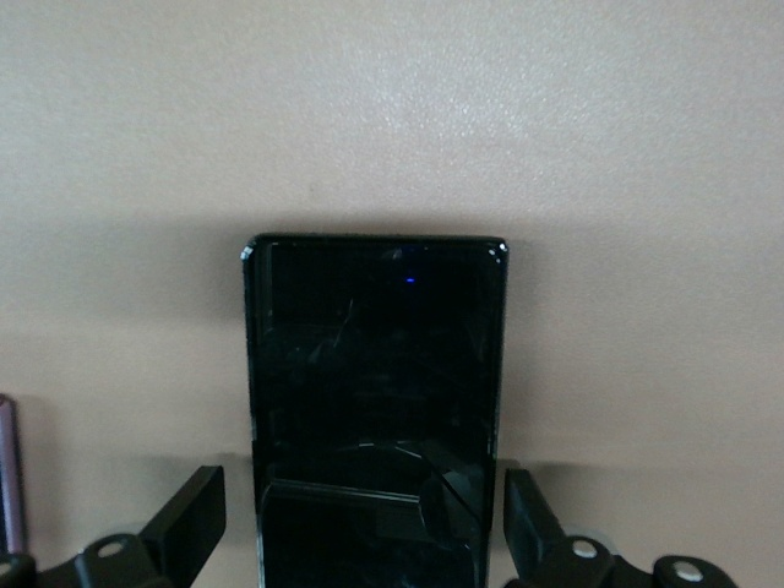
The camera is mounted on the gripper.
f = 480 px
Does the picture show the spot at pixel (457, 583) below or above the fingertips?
below
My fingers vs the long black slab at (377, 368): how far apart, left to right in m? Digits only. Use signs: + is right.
0.006
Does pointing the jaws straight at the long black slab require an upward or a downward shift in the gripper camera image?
up
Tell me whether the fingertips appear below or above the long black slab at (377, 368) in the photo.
below
